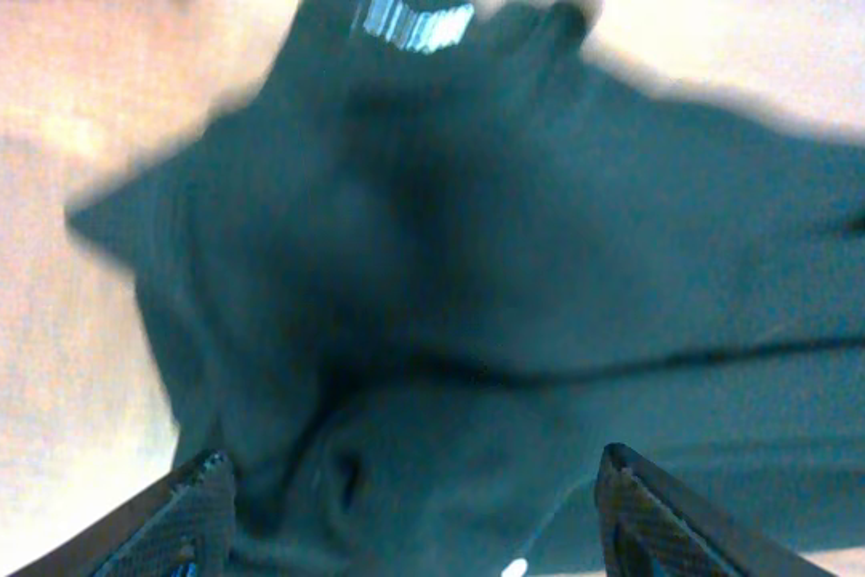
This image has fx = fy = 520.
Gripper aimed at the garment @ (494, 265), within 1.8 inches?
No
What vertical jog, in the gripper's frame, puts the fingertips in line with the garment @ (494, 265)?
Down: 1.3 inches
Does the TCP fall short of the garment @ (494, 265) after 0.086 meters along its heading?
Yes
